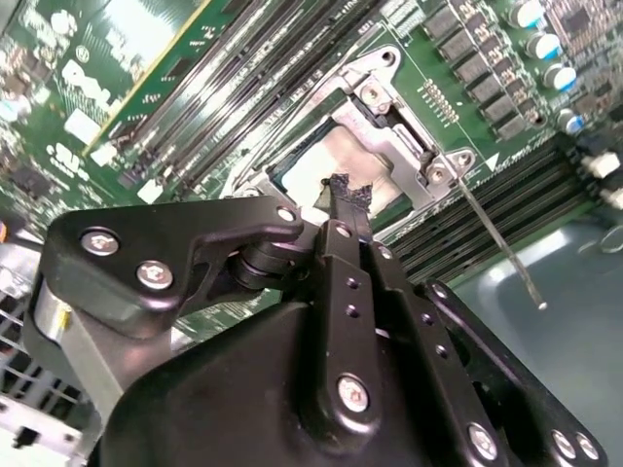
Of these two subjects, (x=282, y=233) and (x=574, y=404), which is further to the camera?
(x=574, y=404)

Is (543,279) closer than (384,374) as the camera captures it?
No

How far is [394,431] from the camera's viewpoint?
0.068 m

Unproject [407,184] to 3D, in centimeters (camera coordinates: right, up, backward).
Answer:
(4.1, 2.0, -16.4)

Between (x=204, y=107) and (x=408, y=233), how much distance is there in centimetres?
11.0

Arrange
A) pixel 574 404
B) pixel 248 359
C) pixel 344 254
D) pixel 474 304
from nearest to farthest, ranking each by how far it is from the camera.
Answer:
pixel 248 359
pixel 344 254
pixel 574 404
pixel 474 304

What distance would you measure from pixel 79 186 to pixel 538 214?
219 millimetres

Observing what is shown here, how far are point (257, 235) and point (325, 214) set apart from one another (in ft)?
0.144

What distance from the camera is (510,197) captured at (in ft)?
0.576

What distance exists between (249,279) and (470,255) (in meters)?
0.133

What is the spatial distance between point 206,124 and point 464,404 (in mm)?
140

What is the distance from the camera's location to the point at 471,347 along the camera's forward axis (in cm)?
10.3

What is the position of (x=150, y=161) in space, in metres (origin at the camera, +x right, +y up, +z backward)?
(-0.069, 0.031, -0.167)

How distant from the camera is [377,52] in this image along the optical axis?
0.477ft

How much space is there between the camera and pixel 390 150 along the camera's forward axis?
155 mm

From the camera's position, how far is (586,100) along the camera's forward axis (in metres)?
0.152

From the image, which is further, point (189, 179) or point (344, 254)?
point (189, 179)

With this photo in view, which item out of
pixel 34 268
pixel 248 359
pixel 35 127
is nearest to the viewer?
pixel 248 359

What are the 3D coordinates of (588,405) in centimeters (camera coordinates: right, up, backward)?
(10.0, -6.2, -13.6)

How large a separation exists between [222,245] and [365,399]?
0.163ft

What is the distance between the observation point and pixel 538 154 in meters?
0.163

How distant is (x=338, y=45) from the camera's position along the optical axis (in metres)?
0.145

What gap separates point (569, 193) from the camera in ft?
0.566
